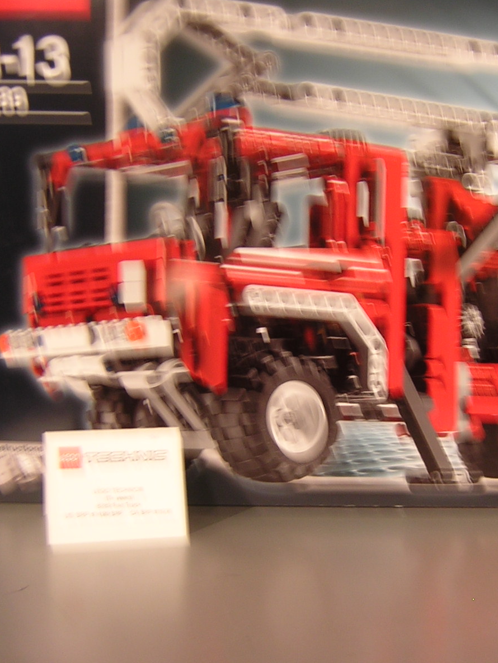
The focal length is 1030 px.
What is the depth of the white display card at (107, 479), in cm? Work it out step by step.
Edges: (44, 486), (185, 486)
Real span: about 8.2 cm
Apparent span = 185 - 44 = 141 px
Distance = focal length * real span / apparent span = 1030 * 8.2 / 141 = 59.9 cm
